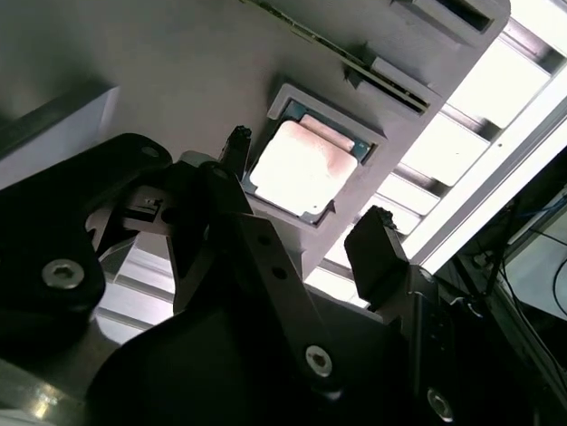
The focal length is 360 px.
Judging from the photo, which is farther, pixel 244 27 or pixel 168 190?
pixel 244 27

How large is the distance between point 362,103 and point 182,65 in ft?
0.28

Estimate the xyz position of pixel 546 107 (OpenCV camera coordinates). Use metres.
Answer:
(0.134, -0.054, 0.182)

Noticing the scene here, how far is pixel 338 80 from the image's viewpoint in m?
0.17

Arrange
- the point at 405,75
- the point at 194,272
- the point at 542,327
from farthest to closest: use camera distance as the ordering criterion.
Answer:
the point at 542,327, the point at 405,75, the point at 194,272

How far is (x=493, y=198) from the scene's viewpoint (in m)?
0.21

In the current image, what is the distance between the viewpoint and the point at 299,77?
167 millimetres

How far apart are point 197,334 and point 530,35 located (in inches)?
7.57

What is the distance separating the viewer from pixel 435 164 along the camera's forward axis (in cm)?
20.0

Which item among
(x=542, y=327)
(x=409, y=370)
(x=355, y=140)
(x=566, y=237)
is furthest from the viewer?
(x=542, y=327)

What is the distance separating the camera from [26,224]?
6.6 cm

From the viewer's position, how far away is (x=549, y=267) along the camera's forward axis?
1183mm

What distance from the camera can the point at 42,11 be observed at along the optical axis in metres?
0.15

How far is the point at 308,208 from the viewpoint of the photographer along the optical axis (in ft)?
0.62

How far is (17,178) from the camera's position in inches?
4.56

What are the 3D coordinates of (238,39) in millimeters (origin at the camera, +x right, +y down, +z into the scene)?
(-20, -77, 158)

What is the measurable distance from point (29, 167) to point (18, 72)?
77 millimetres

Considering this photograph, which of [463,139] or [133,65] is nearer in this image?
[133,65]

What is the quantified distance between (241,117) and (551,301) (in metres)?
1.51

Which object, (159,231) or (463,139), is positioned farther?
(463,139)

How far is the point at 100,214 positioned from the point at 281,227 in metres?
0.14

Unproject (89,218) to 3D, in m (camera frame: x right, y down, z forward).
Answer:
(-0.042, 0.001, 0.076)
